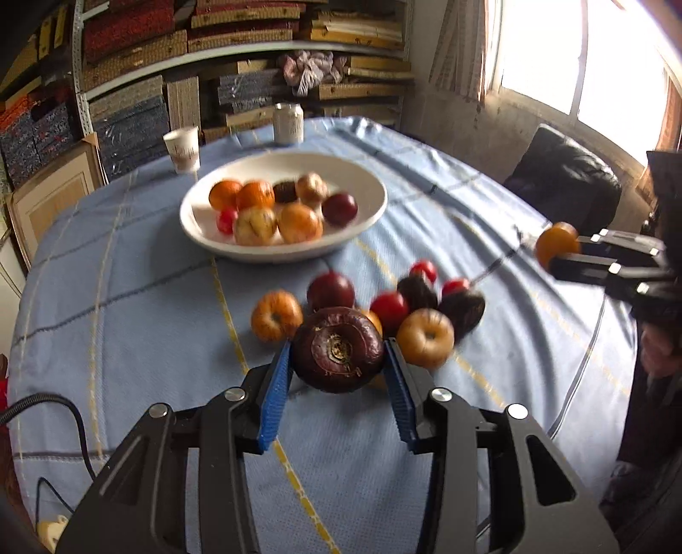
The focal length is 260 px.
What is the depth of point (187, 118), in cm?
95.6
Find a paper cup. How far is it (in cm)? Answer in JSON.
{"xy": [181, 141], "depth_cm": 36.5}
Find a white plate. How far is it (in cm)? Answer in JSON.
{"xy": [344, 176], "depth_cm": 36.4}
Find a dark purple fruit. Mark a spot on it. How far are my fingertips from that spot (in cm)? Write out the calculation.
Where the fingertips would meet: pixel (337, 349), depth ≈ 13.1 cm
Dark purple fruit: pixel (337, 347), depth ≈ 11.1 cm
Ahead = object depth - fingertip depth = 11.1 - 13.1 = -2.0 cm
Right of the fingertips ≈ 0.0 cm
Down from the fingertips ≈ -0.6 cm
Straight-line distance = √(ahead² + right² + down²) = √((-2.0)² + 0.0² + (-0.6)²) = 2.1 cm
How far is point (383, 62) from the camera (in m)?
1.17
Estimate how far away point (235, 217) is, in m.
0.26
